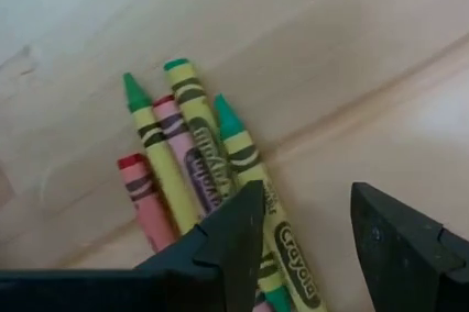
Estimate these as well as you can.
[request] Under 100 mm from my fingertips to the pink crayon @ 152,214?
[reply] Yes.
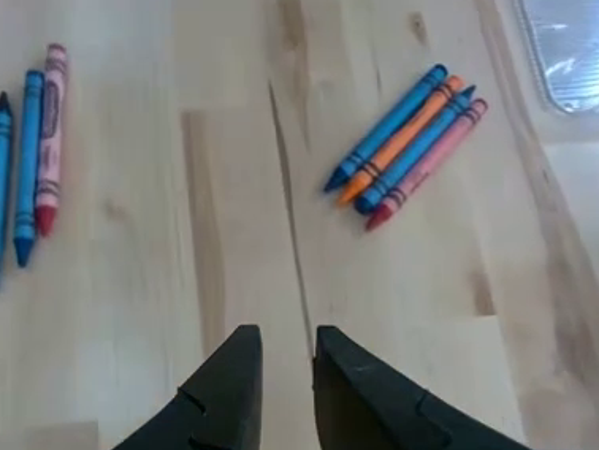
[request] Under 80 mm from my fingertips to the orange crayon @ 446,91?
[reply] No.
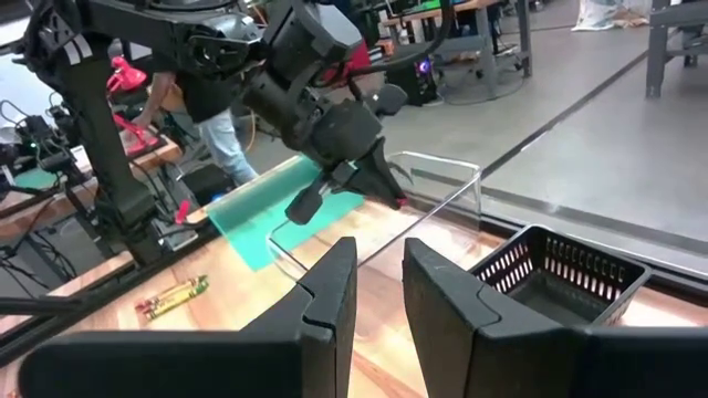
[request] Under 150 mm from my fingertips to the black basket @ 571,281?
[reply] No.
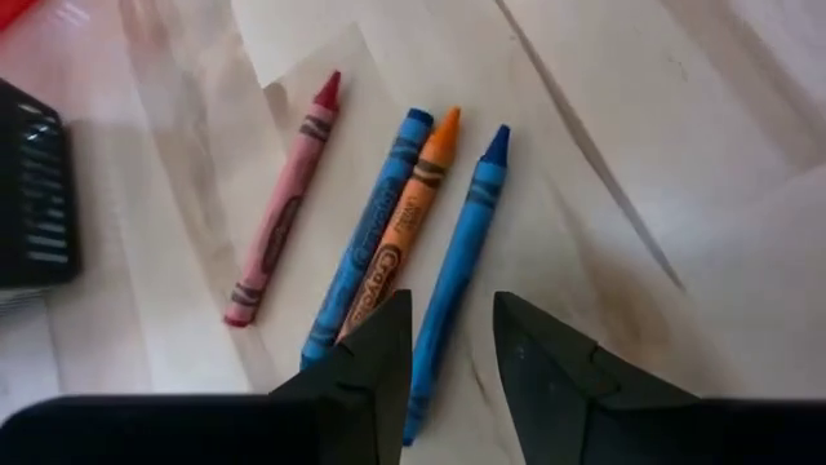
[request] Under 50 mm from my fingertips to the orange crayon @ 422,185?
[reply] Yes.
